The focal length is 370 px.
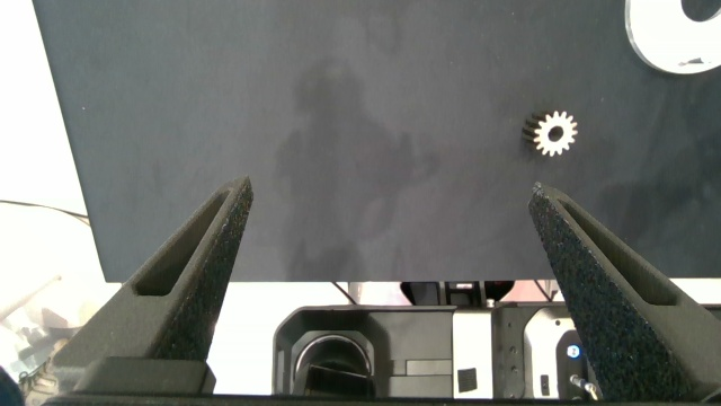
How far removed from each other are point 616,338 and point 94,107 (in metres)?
0.414

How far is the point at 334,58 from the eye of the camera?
0.335 meters

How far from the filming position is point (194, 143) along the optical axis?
352mm

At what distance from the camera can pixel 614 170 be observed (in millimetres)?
387

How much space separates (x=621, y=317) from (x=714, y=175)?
17.97 inches

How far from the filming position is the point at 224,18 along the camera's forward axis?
12.52 inches

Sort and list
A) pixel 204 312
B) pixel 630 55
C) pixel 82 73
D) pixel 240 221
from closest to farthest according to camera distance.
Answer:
pixel 204 312, pixel 240 221, pixel 82 73, pixel 630 55

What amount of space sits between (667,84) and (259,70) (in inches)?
15.66

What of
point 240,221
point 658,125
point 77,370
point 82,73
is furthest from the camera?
point 658,125

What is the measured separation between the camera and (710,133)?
1.241ft

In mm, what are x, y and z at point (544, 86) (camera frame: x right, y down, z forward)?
(180, -113, 354)

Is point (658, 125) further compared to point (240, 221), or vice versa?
point (658, 125)

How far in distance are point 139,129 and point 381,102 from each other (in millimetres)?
231

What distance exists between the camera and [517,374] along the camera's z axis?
19.87 inches

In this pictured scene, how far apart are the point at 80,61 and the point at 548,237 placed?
396mm

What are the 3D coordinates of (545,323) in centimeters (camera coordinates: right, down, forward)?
(25.8, 16.8, 50.6)

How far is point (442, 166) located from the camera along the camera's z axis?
37.5 centimetres

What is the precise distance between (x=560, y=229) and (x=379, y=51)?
276 mm

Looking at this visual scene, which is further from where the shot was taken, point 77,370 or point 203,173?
point 203,173

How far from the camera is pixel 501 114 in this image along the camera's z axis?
361 millimetres

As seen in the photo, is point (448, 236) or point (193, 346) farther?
point (448, 236)

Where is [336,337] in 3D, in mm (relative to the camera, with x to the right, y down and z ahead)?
(-30, 166, 449)

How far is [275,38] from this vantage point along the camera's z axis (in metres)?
0.326
